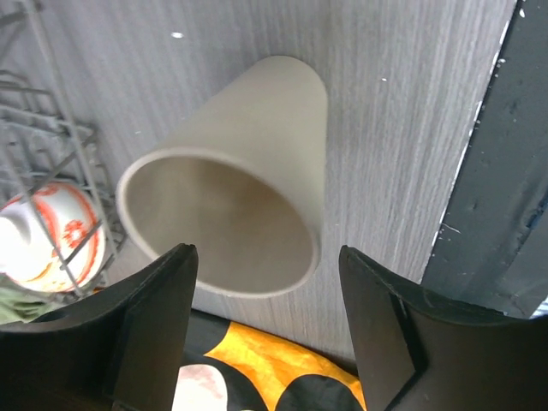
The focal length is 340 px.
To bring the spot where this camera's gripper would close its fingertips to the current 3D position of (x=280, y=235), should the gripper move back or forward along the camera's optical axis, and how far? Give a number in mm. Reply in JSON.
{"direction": "forward", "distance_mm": 33}

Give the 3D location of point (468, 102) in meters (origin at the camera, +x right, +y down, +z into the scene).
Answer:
(0.117, -0.063, 0.201)

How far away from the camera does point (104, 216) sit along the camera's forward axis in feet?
1.097

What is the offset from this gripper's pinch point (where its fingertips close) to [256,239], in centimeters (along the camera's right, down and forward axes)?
(-0.7, -0.1, 3.7)

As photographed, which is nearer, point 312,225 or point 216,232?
point 312,225

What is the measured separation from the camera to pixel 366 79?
207mm

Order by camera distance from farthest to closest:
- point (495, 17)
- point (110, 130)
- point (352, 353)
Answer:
1. point (352, 353)
2. point (110, 130)
3. point (495, 17)

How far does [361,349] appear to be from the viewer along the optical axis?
11.0 centimetres

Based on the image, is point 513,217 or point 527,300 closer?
point 513,217

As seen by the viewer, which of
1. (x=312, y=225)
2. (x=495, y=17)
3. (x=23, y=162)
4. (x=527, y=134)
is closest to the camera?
(x=312, y=225)

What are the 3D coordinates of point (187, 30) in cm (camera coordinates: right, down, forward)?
(-5.5, -11.3, 21.3)

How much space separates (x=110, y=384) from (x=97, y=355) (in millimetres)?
10

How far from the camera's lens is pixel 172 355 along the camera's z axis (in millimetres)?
110

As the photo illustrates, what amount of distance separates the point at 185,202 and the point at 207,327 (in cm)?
34.8

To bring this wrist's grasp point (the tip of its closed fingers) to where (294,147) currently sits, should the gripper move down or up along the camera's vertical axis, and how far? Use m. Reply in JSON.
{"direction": "up", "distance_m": 0.042}

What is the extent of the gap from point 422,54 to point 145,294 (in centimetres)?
19.1

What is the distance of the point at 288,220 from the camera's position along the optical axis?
0.186 metres

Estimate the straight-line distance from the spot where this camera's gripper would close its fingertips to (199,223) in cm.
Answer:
5.2

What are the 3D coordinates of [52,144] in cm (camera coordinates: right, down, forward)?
(-21.3, -6.0, 31.9)

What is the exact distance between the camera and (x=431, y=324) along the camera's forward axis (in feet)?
0.208

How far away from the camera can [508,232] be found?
10.13 inches

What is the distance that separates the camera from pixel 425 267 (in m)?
0.310

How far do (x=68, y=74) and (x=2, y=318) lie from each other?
0.420 meters

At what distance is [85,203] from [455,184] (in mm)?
325

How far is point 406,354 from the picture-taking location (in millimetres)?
75

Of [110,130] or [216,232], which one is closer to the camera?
[216,232]

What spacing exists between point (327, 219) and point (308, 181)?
17.2cm
